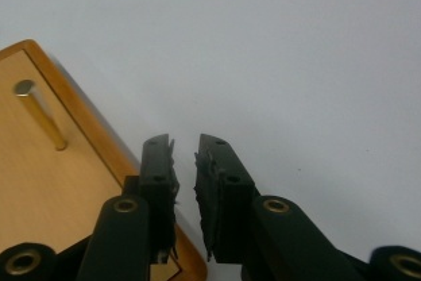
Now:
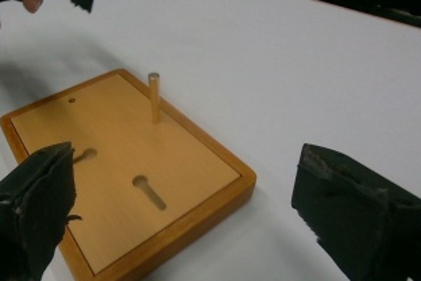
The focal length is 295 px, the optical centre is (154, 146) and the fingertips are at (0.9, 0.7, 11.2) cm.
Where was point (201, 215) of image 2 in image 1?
out of view
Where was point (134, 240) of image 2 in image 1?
out of view
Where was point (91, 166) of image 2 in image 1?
out of view
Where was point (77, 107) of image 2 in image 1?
out of view
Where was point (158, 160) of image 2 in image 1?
[50, 227]
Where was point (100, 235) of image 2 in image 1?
out of view
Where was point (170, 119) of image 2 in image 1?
[84, 141]
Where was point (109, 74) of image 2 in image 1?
[9, 52]
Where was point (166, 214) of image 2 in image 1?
out of view
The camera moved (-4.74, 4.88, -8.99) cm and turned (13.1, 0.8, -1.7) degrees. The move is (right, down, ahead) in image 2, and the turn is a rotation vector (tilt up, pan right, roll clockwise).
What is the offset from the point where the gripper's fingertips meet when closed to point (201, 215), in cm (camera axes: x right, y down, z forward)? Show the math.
Same point in image 1: out of view, so can't triangulate
Depth by eye ≈ 16.5 cm
Right of the camera = (x - centre x) * depth / focal length = (201 - 154) * 16.5 / 295 = 2.6 cm
Down from the camera = (y - centre y) * depth / focal length = (215 - 146) * 16.5 / 295 = 3.9 cm
From the fingertips = (right, down, depth) - fingertips = (2.6, 3.9, 16.5) - (0.9, 0.7, 11.2) = (1.7, 3.2, 5.3) cm
Would closing now pinch that exact spot? no
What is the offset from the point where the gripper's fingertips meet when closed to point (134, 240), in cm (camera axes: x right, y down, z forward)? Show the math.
Same point in image 1: out of view, so can't triangulate
Depth by eye ≈ 15.7 cm
Right of the camera = (x - centre x) * depth / focal length = (134 - 154) * 15.7 / 295 = -1.1 cm
Down from the camera = (y - centre y) * depth / focal length = (240 - 146) * 15.7 / 295 = 5.0 cm
From the fingertips = (right, down, depth) - fingertips = (-1.1, 5.0, 15.7) - (0.9, 0.7, 11.2) = (-2.0, 4.3, 4.5) cm
Would closing now pinch that exact spot? no
